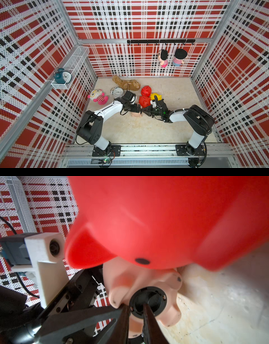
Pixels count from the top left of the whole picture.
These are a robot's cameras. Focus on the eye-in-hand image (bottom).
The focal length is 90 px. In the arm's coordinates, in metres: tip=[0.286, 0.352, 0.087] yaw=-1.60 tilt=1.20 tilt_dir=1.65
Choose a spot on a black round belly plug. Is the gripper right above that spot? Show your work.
Black round belly plug: at (151, 301)
Spot straight below the gripper: (165, 300)
Gap right in the image ≈ -0.006 m
Gap up in the image ≈ -0.002 m
Image right, in the arm's axes = (cos(yaw), sin(yaw)) = (cos(-1.60), sin(-1.60)) = (-0.029, -1.000)
Image up, in the arm's axes = (-sin(yaw), cos(yaw)) = (1.000, -0.029)
Move = gap right · image right + gap up · image up = -0.006 · (-0.029, -1.000) + (-0.002) · (1.000, -0.029) = (-0.002, 0.006) m
Goal = tip + move = (0.286, 0.352) + (-0.002, 0.006) = (0.284, 0.358) m
Length of the move = √((-0.002)² + 0.006²) = 0.006 m
Lined up (within 0.02 m)? 0.006 < 0.02, so yes
